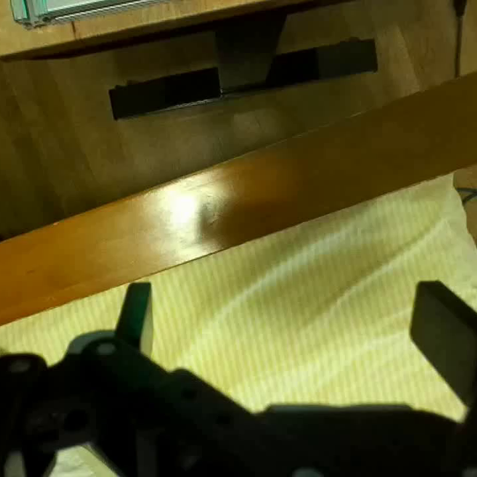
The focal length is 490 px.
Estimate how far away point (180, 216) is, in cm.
38.5
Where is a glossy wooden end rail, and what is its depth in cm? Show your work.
Location: (99, 245)
Endpoints: (161, 187), (187, 261)
Size in the image = √((187 - 161)² + (261 - 187)²) = 78 px
True size ≈ 6.3 cm
Depth = focal length × true size / size in the image = 490 × 6.3 / 78 = 39.6 cm
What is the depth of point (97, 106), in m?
1.208
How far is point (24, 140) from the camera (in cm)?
123.4
